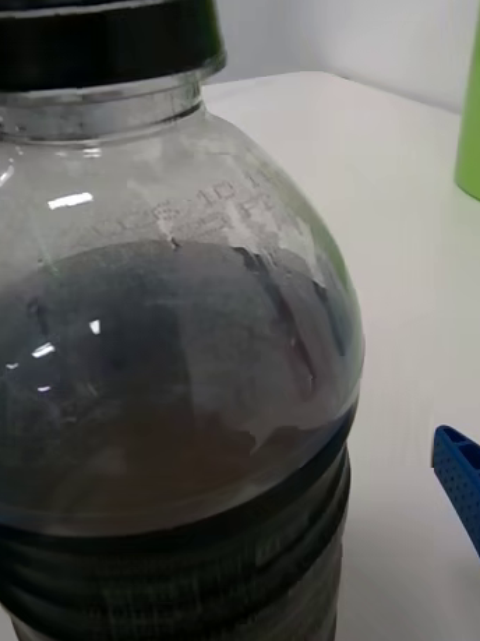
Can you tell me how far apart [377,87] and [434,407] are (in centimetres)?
61.3

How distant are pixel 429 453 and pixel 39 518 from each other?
0.615ft

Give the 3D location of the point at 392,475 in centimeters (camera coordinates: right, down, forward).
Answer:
(5.8, 5.9, 21.2)

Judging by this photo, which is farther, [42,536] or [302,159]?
[302,159]

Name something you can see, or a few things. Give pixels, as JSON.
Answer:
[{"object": "bottle", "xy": [134, 373]}]

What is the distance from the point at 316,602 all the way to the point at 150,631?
0.033 m

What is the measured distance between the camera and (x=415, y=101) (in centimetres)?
66.8

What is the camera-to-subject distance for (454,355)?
0.268m

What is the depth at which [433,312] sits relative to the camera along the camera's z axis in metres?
0.299

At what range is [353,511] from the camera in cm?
20.0

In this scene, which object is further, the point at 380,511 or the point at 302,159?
the point at 302,159

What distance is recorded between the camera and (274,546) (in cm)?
7.5

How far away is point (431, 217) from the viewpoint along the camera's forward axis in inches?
15.53

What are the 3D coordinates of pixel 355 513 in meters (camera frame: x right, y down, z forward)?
(0.041, 0.068, 0.199)

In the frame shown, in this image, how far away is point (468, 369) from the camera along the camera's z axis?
26.0 cm

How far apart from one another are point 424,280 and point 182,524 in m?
0.291

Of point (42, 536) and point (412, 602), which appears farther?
point (412, 602)

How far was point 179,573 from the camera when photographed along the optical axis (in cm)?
6.9
